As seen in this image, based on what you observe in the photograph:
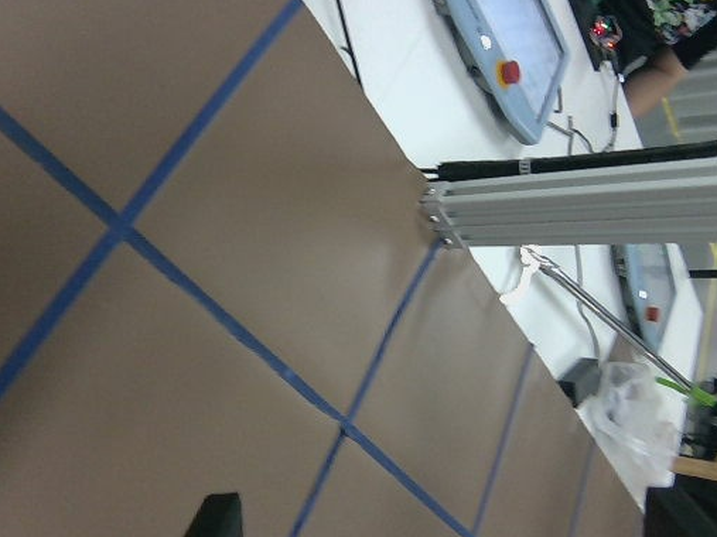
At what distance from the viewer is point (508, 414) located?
75.0 cm

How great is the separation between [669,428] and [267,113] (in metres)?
1.027

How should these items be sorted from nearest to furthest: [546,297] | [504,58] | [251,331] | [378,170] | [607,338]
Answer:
[251,331]
[378,170]
[504,58]
[546,297]
[607,338]

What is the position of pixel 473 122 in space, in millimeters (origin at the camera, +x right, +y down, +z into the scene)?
(148, -189, 840)

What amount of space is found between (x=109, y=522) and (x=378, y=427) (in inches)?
9.70

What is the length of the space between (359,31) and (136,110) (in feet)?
1.111

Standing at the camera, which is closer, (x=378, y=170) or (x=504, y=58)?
(x=378, y=170)

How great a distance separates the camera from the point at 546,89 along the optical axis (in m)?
0.967

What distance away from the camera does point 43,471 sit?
0.367 m

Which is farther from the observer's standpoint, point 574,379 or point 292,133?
point 574,379

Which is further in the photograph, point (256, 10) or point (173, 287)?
point (256, 10)

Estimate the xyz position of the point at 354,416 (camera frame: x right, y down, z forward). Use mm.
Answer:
(-3, 125, 554)

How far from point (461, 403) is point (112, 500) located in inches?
14.88

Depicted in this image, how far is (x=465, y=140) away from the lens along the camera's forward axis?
0.827m

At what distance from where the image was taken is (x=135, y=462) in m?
0.407

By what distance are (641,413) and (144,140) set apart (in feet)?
3.250

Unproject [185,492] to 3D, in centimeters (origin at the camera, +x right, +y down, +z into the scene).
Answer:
(-11.2, 14.6, 43.3)

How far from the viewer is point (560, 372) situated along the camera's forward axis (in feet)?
3.223

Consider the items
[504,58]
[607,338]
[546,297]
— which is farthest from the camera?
[607,338]

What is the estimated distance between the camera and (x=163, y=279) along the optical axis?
42.2cm

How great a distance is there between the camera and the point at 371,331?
57.2cm

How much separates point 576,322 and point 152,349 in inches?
29.86

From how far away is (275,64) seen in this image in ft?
1.612
